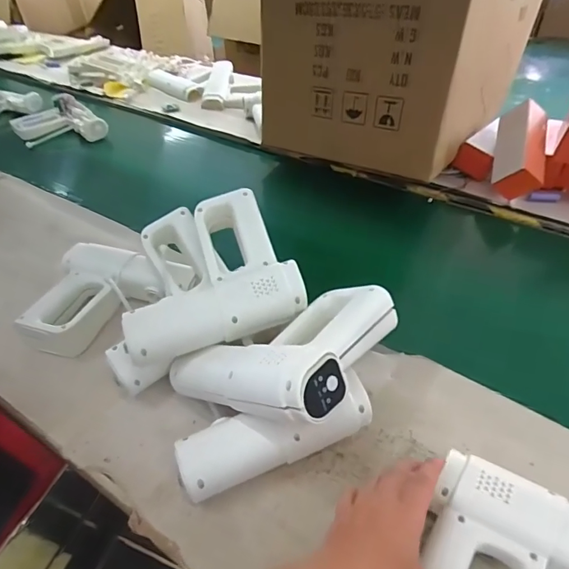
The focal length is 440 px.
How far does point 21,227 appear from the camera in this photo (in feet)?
3.042

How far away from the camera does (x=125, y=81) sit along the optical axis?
1.430 m

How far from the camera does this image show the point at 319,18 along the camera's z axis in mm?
792

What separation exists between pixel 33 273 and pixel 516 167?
953mm

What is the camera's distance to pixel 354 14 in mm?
765

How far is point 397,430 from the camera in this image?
50.9 centimetres

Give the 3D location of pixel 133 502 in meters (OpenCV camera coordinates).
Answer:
(-0.162, 0.235, 0.455)

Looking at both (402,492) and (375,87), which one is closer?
(402,492)

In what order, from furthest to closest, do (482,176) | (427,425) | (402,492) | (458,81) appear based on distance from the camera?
(482,176), (458,81), (427,425), (402,492)

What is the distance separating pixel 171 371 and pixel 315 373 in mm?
212

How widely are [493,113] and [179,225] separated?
81.2cm

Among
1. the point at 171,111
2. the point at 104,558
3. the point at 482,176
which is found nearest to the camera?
the point at 482,176

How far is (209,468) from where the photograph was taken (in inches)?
16.66

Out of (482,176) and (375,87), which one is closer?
(375,87)

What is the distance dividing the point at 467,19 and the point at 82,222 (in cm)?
74.9

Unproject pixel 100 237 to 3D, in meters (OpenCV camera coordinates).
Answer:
(-0.388, -0.099, 0.919)

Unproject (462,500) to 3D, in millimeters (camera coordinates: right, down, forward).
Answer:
(162, 199, 408)

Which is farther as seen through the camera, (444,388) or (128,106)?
(128,106)

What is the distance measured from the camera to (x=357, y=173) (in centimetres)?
96.9

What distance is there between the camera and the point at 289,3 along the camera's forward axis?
0.800m

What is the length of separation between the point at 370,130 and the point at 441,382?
490 millimetres

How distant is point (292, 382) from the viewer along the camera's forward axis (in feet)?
1.251

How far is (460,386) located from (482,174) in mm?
521
